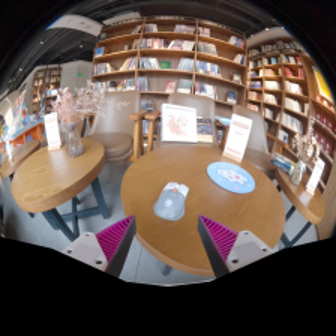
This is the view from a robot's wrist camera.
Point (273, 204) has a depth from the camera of thirty-two centimetres.
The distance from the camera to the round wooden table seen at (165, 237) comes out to twenty-four centimetres.
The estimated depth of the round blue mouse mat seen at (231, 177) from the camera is forty-four centimetres.
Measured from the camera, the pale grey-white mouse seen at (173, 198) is twenty-eight centimetres away.
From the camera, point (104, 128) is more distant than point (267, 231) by eighty-six centimetres.
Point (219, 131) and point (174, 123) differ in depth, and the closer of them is point (174, 123).
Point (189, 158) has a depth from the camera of fifty-five centimetres.
